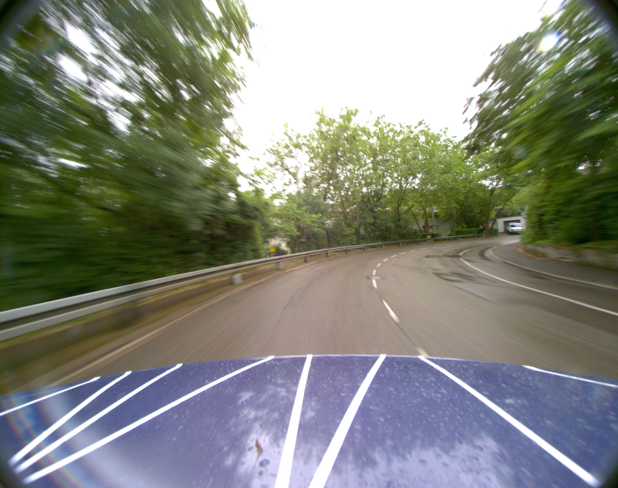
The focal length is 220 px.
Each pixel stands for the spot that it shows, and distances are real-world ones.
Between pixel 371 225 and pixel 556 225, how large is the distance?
2139 centimetres

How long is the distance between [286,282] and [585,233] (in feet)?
41.2

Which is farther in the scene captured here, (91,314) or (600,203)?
(600,203)

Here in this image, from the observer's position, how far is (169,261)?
28.2 ft

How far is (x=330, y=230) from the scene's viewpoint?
2713 cm

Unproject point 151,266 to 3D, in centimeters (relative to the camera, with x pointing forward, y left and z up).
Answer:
(795, 580, -75)

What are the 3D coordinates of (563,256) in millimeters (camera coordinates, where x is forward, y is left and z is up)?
(9914, -11557, -442)

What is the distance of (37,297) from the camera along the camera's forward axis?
521 cm

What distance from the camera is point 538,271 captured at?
9.14 metres

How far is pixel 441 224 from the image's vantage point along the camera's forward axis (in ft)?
175

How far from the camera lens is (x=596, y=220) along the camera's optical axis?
8.40 m

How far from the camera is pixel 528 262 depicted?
11.0 metres

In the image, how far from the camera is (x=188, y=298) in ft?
21.4

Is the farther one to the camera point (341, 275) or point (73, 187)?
point (341, 275)

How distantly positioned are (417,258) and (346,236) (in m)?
11.2

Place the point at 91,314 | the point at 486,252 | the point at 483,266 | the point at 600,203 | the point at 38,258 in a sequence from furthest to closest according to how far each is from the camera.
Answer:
the point at 486,252 → the point at 483,266 → the point at 600,203 → the point at 38,258 → the point at 91,314

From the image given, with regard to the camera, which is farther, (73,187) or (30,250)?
(73,187)

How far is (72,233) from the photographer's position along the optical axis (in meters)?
5.31

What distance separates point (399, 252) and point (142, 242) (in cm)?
2010

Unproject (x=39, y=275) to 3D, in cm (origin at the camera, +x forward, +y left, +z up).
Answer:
(493, 615, -66)

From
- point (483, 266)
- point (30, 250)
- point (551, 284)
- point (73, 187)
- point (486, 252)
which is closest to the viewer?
point (30, 250)

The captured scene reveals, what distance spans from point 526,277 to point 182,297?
1273cm

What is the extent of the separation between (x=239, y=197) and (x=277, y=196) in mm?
14134
